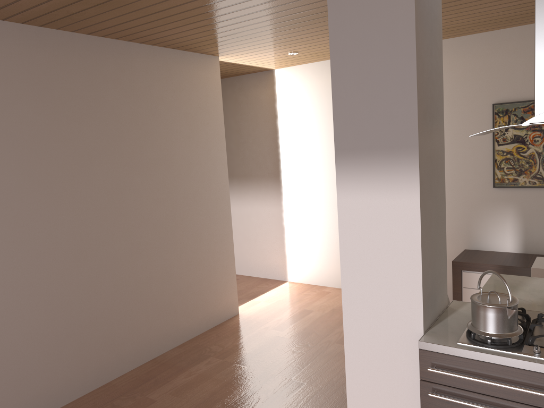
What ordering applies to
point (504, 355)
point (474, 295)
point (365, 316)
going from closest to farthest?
point (504, 355)
point (474, 295)
point (365, 316)

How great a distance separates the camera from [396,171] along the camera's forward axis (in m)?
2.08

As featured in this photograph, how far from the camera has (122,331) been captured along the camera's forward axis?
152 inches

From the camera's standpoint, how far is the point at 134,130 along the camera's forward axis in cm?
392

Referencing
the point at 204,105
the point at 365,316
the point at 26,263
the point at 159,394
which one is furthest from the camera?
the point at 204,105

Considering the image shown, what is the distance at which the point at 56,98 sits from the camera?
3354mm

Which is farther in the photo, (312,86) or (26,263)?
(312,86)

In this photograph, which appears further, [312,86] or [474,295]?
[312,86]

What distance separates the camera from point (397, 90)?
2.03 meters

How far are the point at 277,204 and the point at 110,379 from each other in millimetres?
3021

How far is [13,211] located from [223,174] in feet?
7.03

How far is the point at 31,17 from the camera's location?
9.93 ft

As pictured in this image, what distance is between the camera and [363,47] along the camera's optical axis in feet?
6.83

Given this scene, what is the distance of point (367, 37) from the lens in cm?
207

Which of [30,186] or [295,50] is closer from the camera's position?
[30,186]

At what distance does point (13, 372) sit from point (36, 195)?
46.9 inches

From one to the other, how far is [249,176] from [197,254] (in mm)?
1969

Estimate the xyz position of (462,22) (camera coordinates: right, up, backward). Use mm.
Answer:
(1610, 1530, -3972)

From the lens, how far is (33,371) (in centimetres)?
325

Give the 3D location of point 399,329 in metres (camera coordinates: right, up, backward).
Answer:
(0.59, -0.58, -2.18)

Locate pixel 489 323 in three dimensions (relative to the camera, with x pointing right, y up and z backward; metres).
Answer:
(0.90, -0.49, -1.95)

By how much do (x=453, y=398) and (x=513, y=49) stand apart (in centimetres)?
355

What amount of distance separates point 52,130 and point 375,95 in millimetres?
2368
